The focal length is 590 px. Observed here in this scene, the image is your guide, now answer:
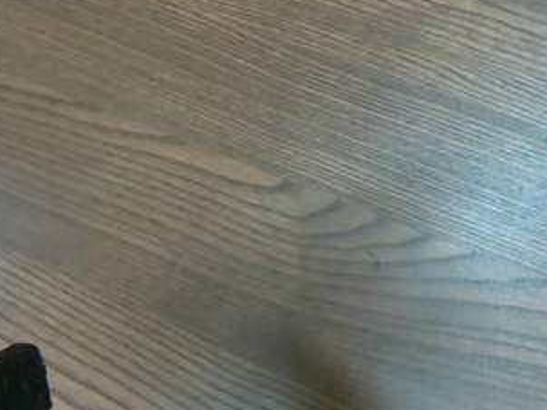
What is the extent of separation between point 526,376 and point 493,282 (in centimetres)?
6.1

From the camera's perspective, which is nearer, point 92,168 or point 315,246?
point 315,246

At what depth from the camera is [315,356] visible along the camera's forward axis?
15.39 inches

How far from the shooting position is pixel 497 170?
368 mm

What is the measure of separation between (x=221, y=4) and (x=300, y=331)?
237 millimetres

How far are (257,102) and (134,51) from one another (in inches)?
4.04

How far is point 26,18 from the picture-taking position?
18.20 inches

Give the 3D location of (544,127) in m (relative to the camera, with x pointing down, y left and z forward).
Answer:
(-0.050, -0.176, 0.362)

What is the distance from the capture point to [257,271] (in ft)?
1.325

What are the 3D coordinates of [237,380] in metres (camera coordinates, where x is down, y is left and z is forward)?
(0.116, 0.023, 0.403)

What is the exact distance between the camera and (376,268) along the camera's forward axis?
38.4 centimetres

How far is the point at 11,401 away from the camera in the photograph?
0.302 feet

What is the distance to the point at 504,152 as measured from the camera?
367 millimetres

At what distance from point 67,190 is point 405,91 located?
0.828 ft

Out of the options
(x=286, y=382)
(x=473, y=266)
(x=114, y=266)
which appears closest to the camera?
(x=473, y=266)

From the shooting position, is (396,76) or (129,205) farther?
(129,205)

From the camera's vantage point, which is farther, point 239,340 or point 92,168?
point 92,168

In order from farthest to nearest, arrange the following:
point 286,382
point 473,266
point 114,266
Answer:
1. point 114,266
2. point 286,382
3. point 473,266

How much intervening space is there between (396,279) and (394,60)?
14.7 cm

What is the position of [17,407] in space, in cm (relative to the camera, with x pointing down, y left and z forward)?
(3.0, 3.8, 9.4)

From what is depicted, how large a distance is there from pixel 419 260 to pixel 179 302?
0.545ft

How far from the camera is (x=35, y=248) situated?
44.6cm

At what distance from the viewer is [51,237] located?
444 millimetres
